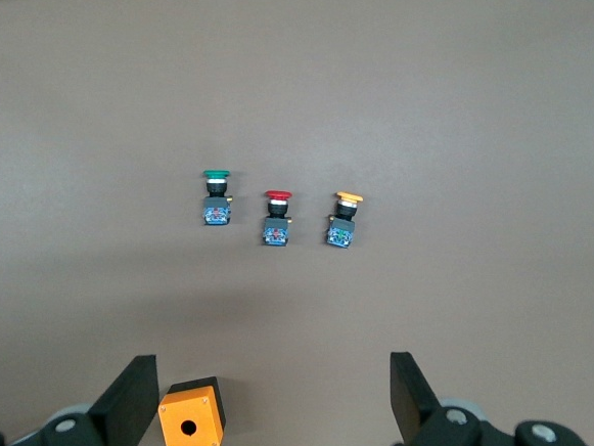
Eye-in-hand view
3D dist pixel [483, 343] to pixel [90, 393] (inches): 23.9
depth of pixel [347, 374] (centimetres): 61.0
